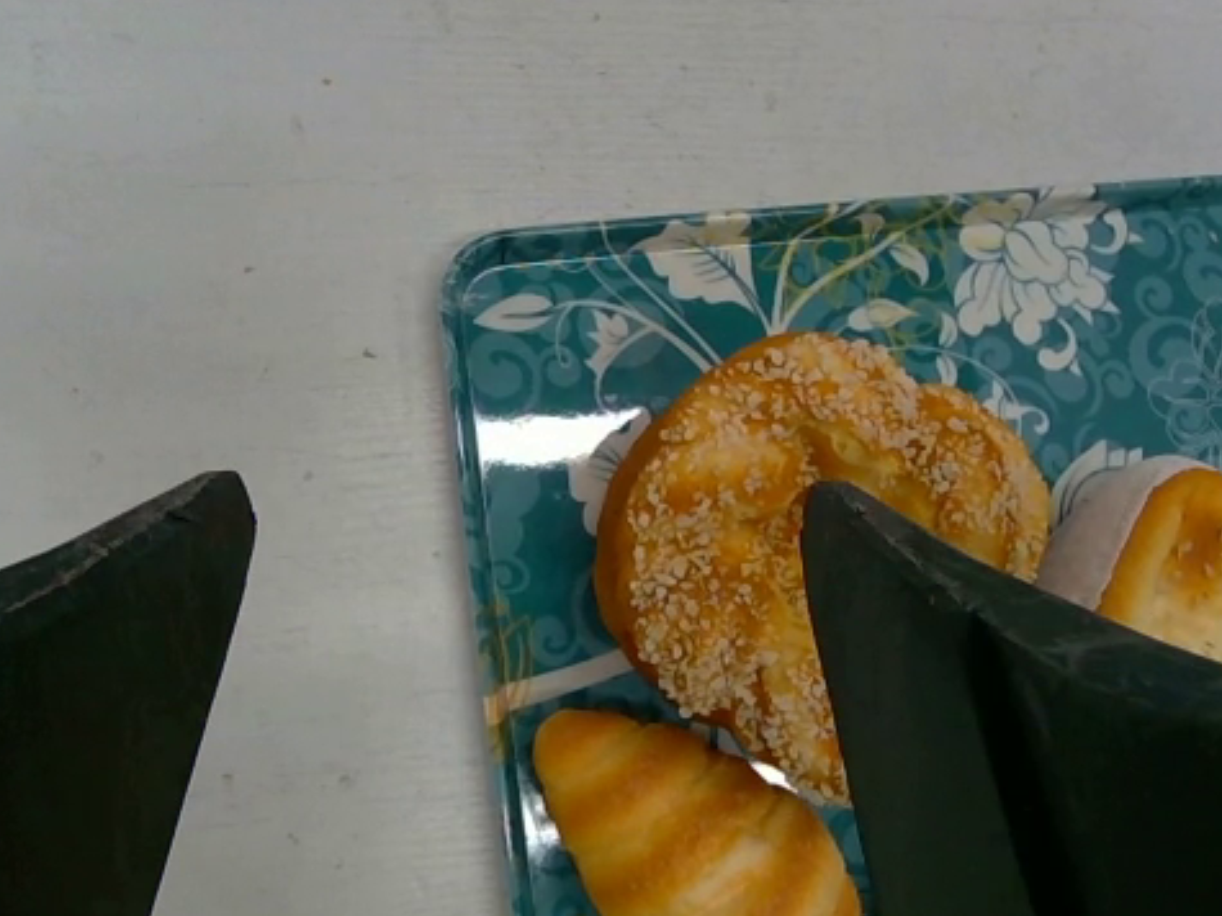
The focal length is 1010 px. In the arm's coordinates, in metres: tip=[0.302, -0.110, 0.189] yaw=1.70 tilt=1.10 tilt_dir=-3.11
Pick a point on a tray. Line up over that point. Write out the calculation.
Tray: pixel (1207, 315)
Going straight down, the gripper lands at: (437, 555)
Offset right in the picture ≈ 0.285 m
Offset up in the picture ≈ 0.093 m
Picture right, in the arm's axes = (cos(yaw), sin(yaw)) = (cos(1.70), sin(1.70)) = (-0.129, 0.992)
Picture up, in the arm's axes = (-sin(yaw), cos(yaw)) = (-0.992, -0.129)
Move = offset right × picture right + offset up × picture up = 0.285 × (-0.129, 0.992) + 0.093 × (-0.992, -0.129) = (-0.129, 0.271) m
New position = tip + move = (0.302, -0.110) + (-0.129, 0.271) = (0.173, 0.161) m
Length of the move = √((-0.129)² + 0.271²) = 0.300 m
Already lined up (within 0.02 m)? 0.300 ≥ 0.02, so no
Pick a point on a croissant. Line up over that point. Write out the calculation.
Croissant: pixel (716, 878)
Going straight down, the gripper lands at: (437, 555)
Offset right in the picture ≈ 0.074 m
Offset up in the picture ≈ -0.086 m
Picture right, in the arm's axes = (cos(yaw), sin(yaw)) = (cos(1.70), sin(1.70)) = (-0.129, 0.992)
Picture up, in the arm's axes = (-sin(yaw), cos(yaw)) = (-0.992, -0.129)
Move = offset right × picture right + offset up × picture up = 0.074 × (-0.129, 0.992) + (-0.086) × (-0.992, -0.129) = (0.076, 0.085) m
New position = tip + move = (0.302, -0.110) + (0.076, 0.085) = (0.378, -0.025) m
Length of the move = √(0.076² + 0.085²) = 0.114 m
Already lined up (within 0.02 m)? 0.114 ≥ 0.02, so no
